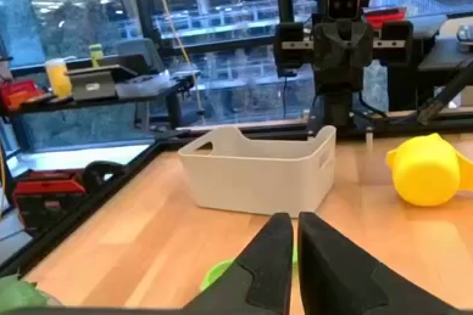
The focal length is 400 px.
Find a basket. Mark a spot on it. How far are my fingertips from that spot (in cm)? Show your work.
Where the fingertips would meet: pixel (291, 227), depth ≈ 11.0 cm
Basket: pixel (266, 178), depth ≈ 48.0 cm
Forward = object depth - fingertip depth = 48.0 - 11.0 = 37.0 cm
Right of the fingertips ≈ 0.4 cm
Down from the fingertips ≈ 0.5 cm
Distance = sqrt(forward^2 + right^2 + down^2) = sqrt(37.0^2 + 0.4^2 + 0.5^2) = 37.0 cm
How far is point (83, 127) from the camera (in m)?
3.695
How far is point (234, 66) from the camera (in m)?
3.423
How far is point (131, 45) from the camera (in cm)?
301.4
